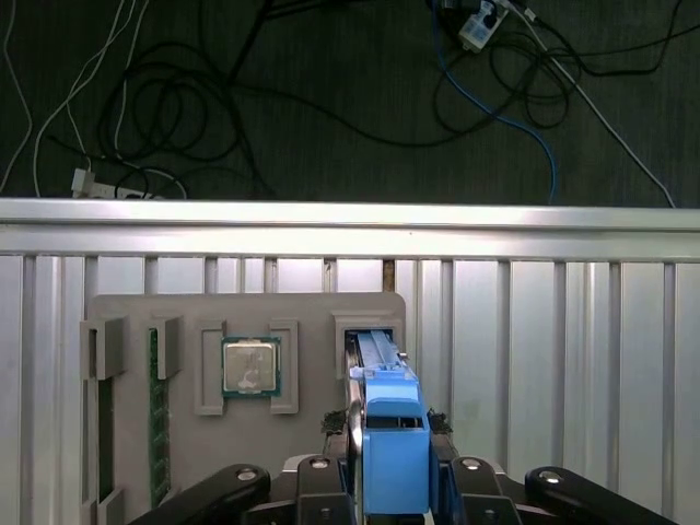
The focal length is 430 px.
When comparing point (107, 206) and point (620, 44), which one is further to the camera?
point (620, 44)

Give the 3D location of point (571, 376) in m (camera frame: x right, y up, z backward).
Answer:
(0.155, -0.076, -0.300)

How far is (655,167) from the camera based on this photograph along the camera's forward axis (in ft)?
3.808

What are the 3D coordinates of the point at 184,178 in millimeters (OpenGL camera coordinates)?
(-430, 231, -1120)

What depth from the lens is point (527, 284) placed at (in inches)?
11.78

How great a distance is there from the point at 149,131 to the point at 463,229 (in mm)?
1071

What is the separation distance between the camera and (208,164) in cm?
112.1

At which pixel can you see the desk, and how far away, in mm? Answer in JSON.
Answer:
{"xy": [569, 350], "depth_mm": 300}

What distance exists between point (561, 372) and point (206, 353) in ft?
0.790

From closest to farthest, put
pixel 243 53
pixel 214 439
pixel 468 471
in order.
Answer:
pixel 468 471 → pixel 214 439 → pixel 243 53

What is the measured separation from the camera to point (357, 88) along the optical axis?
1129 mm

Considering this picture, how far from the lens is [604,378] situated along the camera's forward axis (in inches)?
11.84

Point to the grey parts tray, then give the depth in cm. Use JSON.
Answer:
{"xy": [296, 311], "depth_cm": 28.4}

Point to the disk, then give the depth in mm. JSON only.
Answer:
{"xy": [393, 432], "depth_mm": 130}

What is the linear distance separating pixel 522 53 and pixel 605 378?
110.5 centimetres

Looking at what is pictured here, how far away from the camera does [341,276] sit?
0.963ft

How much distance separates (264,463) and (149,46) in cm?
119.5

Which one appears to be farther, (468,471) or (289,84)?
(289,84)

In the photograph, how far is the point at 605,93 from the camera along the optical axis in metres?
1.153

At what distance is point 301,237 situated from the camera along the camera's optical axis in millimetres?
294
